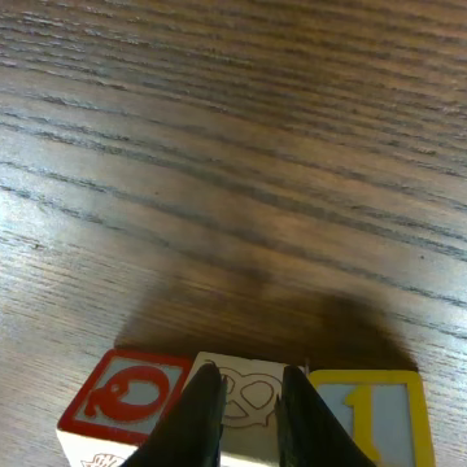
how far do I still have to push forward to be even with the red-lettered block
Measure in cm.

approximately 1.4 cm

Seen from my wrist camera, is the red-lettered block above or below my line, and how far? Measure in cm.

down: 1.7 cm

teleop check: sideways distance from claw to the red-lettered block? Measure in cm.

left: 3.2 cm

